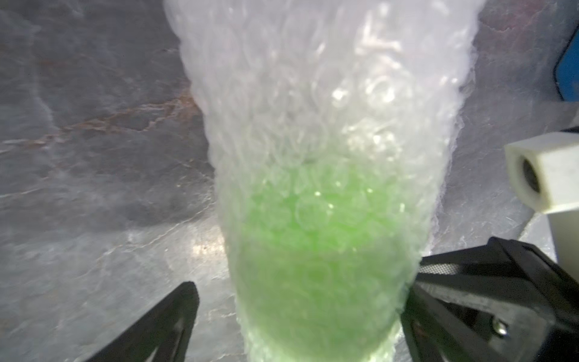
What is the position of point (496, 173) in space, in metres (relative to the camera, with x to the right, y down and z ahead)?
(0.211, -0.005, 0.209)

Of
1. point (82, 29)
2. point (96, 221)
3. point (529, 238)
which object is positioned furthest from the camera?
point (529, 238)

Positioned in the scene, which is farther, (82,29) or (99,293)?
(99,293)

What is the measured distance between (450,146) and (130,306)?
26.1 cm

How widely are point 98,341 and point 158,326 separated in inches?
3.99

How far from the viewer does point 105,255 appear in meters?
0.114

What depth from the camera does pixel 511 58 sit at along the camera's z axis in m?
0.174

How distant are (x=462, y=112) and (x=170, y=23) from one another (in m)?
0.217

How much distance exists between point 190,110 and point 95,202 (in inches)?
2.63

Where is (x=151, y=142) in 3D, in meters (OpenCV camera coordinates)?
(-0.074, -0.018, 0.107)

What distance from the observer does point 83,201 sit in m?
0.104

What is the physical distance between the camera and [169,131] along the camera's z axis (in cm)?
10.8

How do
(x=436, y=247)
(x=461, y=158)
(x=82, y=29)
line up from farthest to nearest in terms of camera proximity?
(x=436, y=247), (x=461, y=158), (x=82, y=29)

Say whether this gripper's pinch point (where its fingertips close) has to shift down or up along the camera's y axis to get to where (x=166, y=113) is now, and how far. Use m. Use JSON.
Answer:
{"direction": "up", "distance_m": 0.082}

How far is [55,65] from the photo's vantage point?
3.48 inches

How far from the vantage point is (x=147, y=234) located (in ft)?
0.387

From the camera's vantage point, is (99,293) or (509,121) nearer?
(99,293)

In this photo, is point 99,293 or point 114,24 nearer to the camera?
point 114,24

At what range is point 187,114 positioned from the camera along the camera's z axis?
0.109 m

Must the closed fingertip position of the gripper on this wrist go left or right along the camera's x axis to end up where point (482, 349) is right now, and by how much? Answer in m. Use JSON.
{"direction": "right", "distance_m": 0.055}

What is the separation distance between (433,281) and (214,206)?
0.127 meters

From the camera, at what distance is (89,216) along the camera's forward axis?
0.107m

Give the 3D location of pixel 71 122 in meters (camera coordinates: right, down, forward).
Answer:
(-0.103, -0.025, 0.095)

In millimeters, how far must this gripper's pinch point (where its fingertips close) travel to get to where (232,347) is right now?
107

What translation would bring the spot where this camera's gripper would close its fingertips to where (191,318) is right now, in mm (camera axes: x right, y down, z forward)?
(-47, 10, -2)

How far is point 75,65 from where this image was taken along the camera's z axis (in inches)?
3.56

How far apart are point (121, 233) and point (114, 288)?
0.034 m
